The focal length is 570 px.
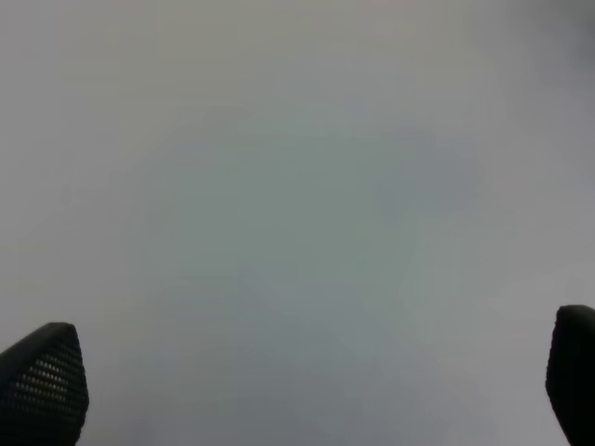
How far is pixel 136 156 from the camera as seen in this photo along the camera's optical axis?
415 millimetres

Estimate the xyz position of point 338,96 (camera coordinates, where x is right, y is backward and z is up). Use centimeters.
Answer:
(2.9, -42.6, 9.6)

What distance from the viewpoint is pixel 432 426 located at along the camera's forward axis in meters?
0.333

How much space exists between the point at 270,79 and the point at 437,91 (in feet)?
0.414

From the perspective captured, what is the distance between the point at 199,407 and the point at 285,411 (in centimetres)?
5.2

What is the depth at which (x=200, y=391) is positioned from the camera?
0.348 m

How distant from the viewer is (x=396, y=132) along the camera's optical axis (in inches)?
16.21

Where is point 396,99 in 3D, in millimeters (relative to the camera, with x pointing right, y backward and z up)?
(71, -423, 93)

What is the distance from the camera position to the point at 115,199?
0.402m

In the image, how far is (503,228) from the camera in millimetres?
379

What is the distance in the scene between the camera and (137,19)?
1.528 feet

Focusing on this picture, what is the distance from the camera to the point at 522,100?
0.416 m

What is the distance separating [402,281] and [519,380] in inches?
3.53

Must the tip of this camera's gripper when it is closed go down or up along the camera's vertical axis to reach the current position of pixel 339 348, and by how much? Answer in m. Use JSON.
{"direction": "down", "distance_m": 0.050}

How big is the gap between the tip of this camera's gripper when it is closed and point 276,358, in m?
0.240

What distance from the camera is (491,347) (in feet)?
1.145

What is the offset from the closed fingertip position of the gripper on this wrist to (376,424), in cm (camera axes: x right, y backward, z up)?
(4.1, -21.5, -9.0)

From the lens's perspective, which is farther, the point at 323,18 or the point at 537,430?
the point at 323,18

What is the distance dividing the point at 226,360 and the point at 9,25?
33.6cm

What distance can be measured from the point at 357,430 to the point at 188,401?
103mm

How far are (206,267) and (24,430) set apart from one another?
0.929ft

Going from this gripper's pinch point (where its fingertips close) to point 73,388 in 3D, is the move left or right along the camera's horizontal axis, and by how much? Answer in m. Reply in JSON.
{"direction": "left", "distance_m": 0.049}

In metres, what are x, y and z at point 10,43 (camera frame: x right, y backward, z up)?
(-0.234, -0.463, 0.147)
